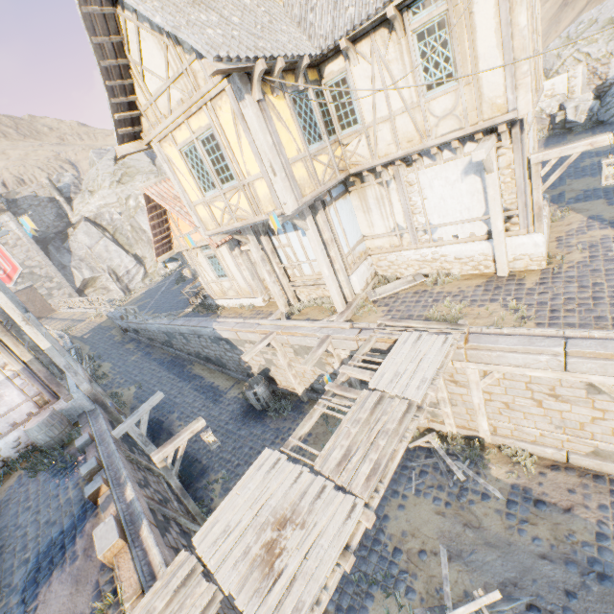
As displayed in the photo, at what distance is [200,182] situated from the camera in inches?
347

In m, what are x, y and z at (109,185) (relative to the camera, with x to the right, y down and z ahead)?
(-26.71, -16.44, 41.59)

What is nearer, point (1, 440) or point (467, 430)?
point (467, 430)

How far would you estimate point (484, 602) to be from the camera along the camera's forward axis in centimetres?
454

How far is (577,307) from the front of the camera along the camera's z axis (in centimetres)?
682

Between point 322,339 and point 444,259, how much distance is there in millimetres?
4661

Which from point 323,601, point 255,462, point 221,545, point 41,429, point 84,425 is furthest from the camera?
point 84,425

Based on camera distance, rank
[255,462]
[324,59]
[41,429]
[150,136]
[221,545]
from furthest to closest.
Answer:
[41,429], [150,136], [324,59], [255,462], [221,545]

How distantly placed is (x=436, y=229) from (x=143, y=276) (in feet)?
138

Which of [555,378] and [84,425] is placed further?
[84,425]

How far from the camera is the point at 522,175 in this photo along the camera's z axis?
7.67m

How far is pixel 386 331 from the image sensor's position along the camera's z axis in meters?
8.41

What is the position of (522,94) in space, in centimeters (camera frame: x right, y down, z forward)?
(457, -451, 652)

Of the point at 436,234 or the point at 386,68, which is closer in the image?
the point at 386,68

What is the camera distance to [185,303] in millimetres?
19156

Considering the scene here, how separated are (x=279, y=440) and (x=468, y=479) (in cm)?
617

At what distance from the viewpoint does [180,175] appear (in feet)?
29.8

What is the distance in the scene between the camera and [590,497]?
6582mm

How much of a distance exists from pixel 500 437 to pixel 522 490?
3.98 ft

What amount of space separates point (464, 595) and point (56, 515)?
943 centimetres

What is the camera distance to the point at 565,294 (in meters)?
7.30

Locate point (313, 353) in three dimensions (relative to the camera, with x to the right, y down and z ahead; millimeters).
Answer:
(183, 1365, 9008)

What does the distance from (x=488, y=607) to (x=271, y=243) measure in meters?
10.9
